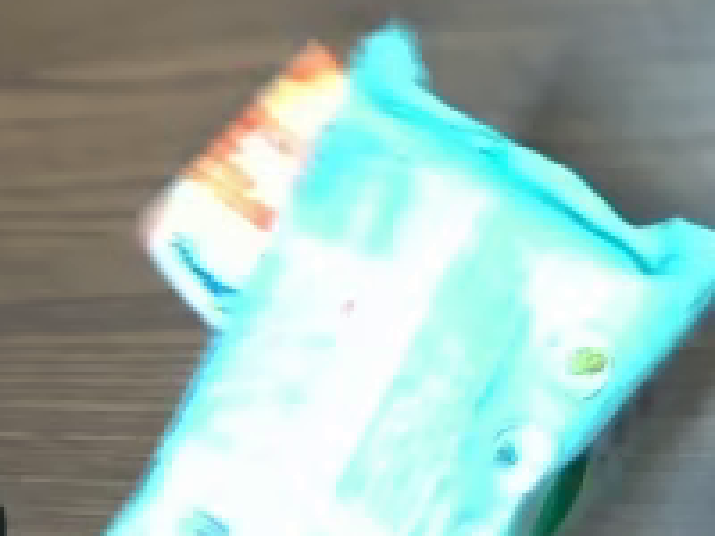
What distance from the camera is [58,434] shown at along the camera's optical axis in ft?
1.208

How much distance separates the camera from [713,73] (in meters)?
0.286

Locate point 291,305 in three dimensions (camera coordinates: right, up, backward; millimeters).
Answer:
(-12, -6, -218)

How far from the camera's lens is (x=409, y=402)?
0.208m

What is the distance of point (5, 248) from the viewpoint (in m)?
0.376

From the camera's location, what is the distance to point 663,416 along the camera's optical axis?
29.3 centimetres

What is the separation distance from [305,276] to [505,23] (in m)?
0.123

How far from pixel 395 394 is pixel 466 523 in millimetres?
25

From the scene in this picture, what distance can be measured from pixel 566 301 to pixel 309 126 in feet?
0.411

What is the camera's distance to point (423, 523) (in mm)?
209

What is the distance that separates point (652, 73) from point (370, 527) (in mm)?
144

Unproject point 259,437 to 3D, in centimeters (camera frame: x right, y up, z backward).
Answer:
(-1.8, -3.1, -22.2)

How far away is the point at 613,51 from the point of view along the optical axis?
0.296 metres

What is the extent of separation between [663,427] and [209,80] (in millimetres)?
162

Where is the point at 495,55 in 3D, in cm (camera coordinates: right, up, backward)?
(3.7, 5.8, -30.8)

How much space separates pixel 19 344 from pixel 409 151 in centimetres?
20.8

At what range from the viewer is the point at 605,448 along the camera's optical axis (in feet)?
0.981

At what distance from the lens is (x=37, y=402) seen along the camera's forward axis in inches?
14.61
